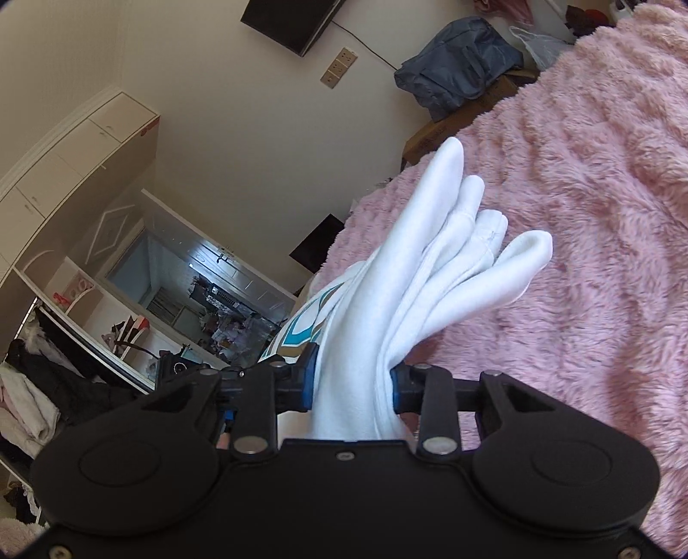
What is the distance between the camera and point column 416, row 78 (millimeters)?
About 1142 millimeters
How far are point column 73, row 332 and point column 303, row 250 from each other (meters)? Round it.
About 1.85 meters
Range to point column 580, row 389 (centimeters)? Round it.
About 18 centimeters
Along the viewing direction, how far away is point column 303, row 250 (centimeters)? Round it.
About 255 centimeters
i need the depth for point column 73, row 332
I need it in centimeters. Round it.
About 143 centimeters
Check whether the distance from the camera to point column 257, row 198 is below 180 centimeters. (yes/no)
No
